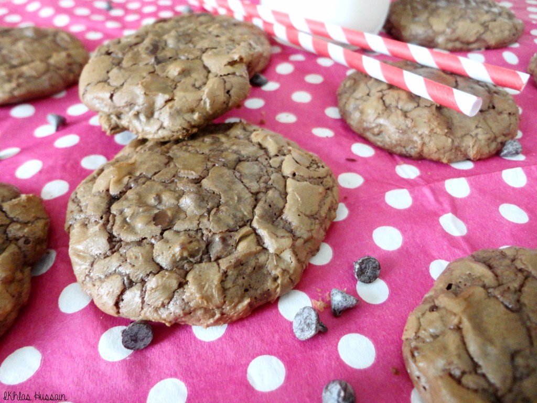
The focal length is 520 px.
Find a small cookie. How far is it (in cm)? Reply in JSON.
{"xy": [199, 224], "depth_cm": 12.1}
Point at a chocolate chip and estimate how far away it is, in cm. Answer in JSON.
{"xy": [307, 323], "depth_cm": 11.5}
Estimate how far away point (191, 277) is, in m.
0.11
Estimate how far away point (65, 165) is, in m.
0.16
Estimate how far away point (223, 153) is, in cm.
13.8
